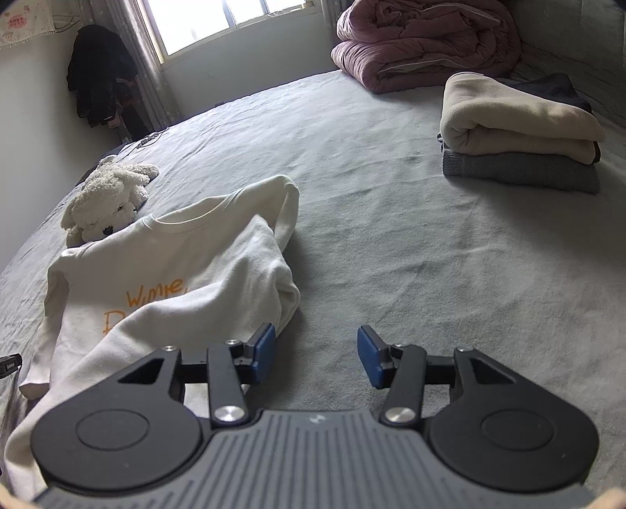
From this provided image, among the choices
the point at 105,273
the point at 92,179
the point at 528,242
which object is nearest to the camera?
the point at 528,242

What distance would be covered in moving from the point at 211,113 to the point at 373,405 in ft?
4.36

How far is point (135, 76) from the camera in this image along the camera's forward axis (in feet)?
5.61

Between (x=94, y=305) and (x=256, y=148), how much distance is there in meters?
0.39

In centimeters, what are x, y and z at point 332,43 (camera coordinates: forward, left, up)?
(169.8, -12.8, 157.7)

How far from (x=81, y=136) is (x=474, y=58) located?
262.5 cm

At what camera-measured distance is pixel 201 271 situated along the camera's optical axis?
27.1 cm

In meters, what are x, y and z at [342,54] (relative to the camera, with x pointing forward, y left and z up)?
(0.791, -0.093, 0.683)

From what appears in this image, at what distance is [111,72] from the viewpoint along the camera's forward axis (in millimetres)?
1490

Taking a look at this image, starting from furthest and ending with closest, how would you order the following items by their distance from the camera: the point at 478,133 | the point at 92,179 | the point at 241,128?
the point at 241,128 → the point at 92,179 → the point at 478,133

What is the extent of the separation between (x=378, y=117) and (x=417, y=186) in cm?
26.4

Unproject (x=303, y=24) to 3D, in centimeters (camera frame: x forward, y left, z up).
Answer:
(169.2, 8.5, 180.0)

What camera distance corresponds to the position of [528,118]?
199 millimetres

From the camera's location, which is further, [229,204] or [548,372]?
[229,204]

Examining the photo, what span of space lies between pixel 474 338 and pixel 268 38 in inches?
96.20

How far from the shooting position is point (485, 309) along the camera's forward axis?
0.17m

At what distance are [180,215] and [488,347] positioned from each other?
32.0cm

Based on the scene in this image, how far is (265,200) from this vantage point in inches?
10.71

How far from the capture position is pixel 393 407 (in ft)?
0.19

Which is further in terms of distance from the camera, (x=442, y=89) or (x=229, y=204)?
(x=442, y=89)

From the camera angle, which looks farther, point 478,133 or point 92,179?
point 92,179

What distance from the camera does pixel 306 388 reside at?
167 mm

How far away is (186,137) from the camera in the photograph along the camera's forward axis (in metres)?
0.85
